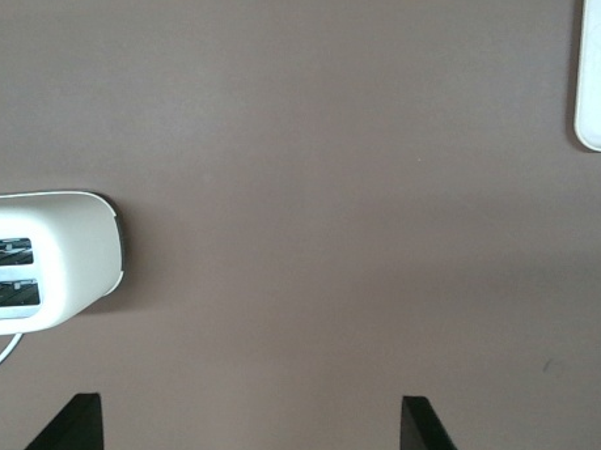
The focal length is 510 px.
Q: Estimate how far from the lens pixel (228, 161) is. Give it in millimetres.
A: about 625 millimetres
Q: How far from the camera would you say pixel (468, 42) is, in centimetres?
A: about 60.4 centimetres
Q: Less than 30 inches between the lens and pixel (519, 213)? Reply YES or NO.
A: YES
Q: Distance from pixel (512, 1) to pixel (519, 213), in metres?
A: about 0.249 metres
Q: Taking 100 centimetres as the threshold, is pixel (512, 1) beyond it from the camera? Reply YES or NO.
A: NO
